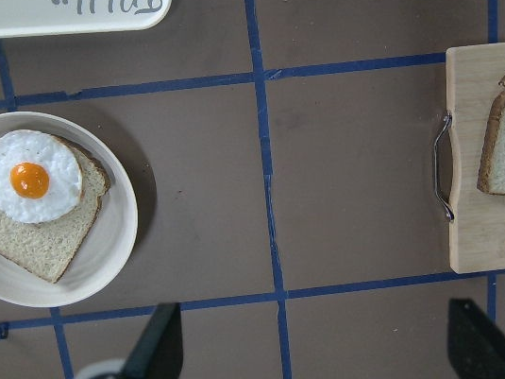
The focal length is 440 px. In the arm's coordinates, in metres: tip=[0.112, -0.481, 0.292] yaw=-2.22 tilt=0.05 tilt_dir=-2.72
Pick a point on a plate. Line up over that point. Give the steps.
Plate: pixel (104, 251)
Going straight down, the gripper lands at: (279, 169)
Gap right in the image ~ -0.184 m
Gap up in the image ~ -0.080 m
Image right, in the arm's axes = (cos(yaw), sin(yaw)) = (cos(-2.22), sin(-2.22)) = (-0.605, -0.797)
Image up, in the arm's axes = (-sin(yaw), cos(yaw)) = (0.797, -0.605)
Move = gap right * image right + gap up * image up = -0.184 * (-0.605, -0.797) + (-0.080) * (0.797, -0.605) = (0.048, 0.195) m
New position = tip + move = (0.112, -0.481) + (0.048, 0.195) = (0.160, -0.286) m
Distance to move = sqrt(0.048**2 + 0.195**2) = 0.201 m
Lined up already (within 0.02 m)? 0.201 >= 0.02, so no
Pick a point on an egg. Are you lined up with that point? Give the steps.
Egg: pixel (33, 176)
Going straight down, the gripper lands at: (279, 169)
Gap right in the image ~ -0.234 m
Gap up in the image ~ 0.006 m
Image right, in the arm's axes = (cos(yaw), sin(yaw)) = (cos(-2.22), sin(-2.22)) = (-0.605, -0.797)
Image up, in the arm's axes = (-sin(yaw), cos(yaw)) = (0.797, -0.605)
Move = gap right * image right + gap up * image up = -0.234 * (-0.605, -0.797) + 0.006 * (0.797, -0.605) = (0.146, 0.183) m
New position = tip + move = (0.112, -0.481) + (0.146, 0.183) = (0.258, -0.298) m
Distance to move = sqrt(0.146**2 + 0.183**2) = 0.234 m
Lined up (within 0.02 m)? 0.234 >= 0.02, so no
